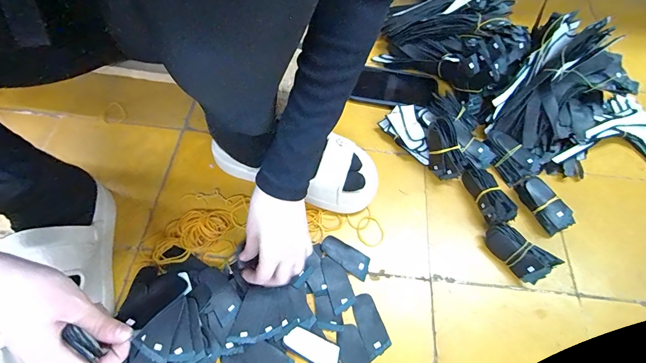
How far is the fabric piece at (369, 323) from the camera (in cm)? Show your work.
Edge pixels: (358, 295), (381, 354)
Real span ≈ 8.1 cm
Apparent span = √((381 − 358)² + (354 − 295)²) = 63 px
Focal length ≈ 340 px
Depth = focal length × real span / apparent span = 340 × 8.1 / 63 = 43.7 cm
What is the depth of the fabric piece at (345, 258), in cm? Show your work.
Edge pixels: (321, 241), (367, 272)
Real span ≈ 7.7 cm
Apparent span = √((367 − 321)² + (272 − 241)²) = 55 px
Depth = focal length × real span / apparent span = 340 × 7.7 / 55 = 47.6 cm
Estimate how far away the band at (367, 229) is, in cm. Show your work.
Edge pixels: (369, 216), (370, 247)
Real span ≈ 4.5 cm
Apparent span = √((370 − 369)² + (247 − 216)²) = 31 px
Depth = focal length × real span / apparent span = 340 × 4.5 / 31 = 49.4 cm
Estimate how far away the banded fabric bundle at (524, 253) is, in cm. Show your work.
Edge pixels: (485, 231), (548, 273)
Real span ≈ 10.4 cm
Apparent span = √((548 − 485)² + (273 − 231)²) = 76 px
Depth = focal length × real span / apparent span = 340 × 10.4 / 76 = 46.5 cm
